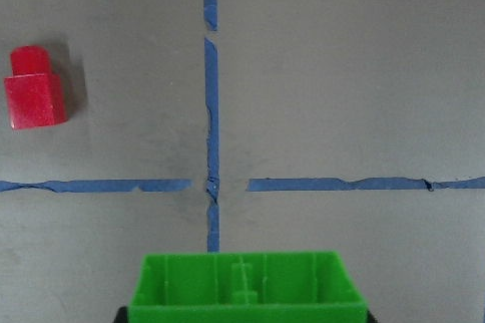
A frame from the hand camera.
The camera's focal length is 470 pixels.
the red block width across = 3.8 centimetres
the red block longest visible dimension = 5.8 centimetres
